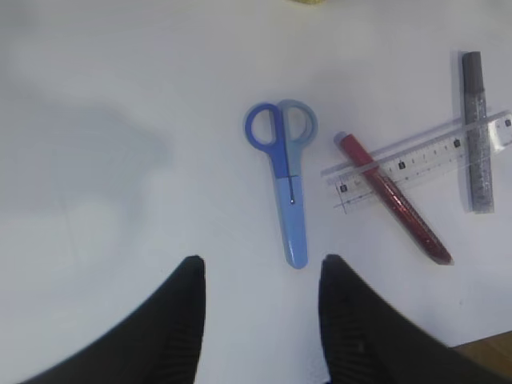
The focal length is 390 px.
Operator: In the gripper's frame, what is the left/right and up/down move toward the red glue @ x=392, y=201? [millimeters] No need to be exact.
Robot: 99 millimeters right and 49 millimeters down
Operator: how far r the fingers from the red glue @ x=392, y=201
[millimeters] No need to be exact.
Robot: roughly 202 millimeters
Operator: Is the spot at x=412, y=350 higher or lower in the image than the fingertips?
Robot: lower
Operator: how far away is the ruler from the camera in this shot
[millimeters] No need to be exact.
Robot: roughly 302 millimeters
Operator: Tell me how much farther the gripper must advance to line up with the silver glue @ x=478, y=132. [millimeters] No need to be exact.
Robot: roughly 205 millimeters
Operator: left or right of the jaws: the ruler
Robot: right
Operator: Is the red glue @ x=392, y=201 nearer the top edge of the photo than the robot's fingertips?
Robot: yes
